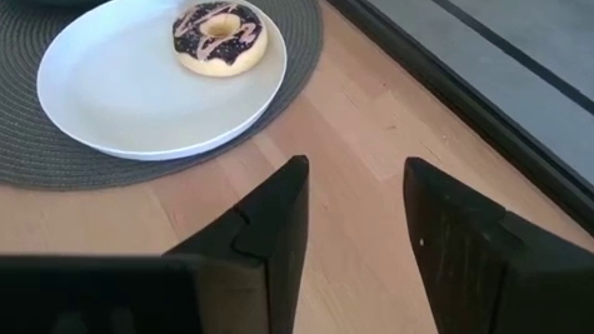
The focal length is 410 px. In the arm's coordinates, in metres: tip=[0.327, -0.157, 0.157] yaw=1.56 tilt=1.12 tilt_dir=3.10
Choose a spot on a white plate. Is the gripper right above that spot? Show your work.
White plate: pixel (126, 101)
Going straight down, the gripper lands: below the image
Offset right in the image ≈ -0.159 m
Offset up in the image ≈ 0.169 m
Image right, in the arm's axes = (cos(yaw), sin(yaw)) = (cos(1.56), sin(1.56)) = (0.011, 1.000)
Image up, in the arm's axes = (-sin(yaw), cos(yaw)) = (-1.000, 0.011)
Move = offset right × image right + offset up × image up = -0.159 × (0.011, 1.000) + 0.169 × (-1.000, 0.011) = (-0.171, -0.157) m
Target = tip + move = (0.327, -0.157) + (-0.171, -0.157) = (0.156, -0.314) m
Distance to move = √((-0.171)² + (-0.157)²) = 0.232 m
Lined up (within 0.02 m)? 0.232 ≥ 0.02, so no
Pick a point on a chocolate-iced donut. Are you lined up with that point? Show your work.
Chocolate-iced donut: pixel (218, 29)
Going straight down, the gripper lands: below the image
Offset right in the image ≈ -0.095 m
Offset up in the image ≈ 0.236 m
Image right, in the arm's axes = (cos(yaw), sin(yaw)) = (cos(1.56), sin(1.56)) = (0.011, 1.000)
Image up, in the arm's axes = (-sin(yaw), cos(yaw)) = (-1.000, 0.011)
Move = offset right × image right + offset up × image up = -0.095 × (0.011, 1.000) + 0.236 × (-1.000, 0.011) = (-0.237, -0.092) m
Target = tip + move = (0.327, -0.157) + (-0.237, -0.092) = (0.090, -0.249) m
Distance to move = √((-0.237)² + (-0.092)²) = 0.254 m
Lined up (within 0.02 m)? 0.254 ≥ 0.02, so no
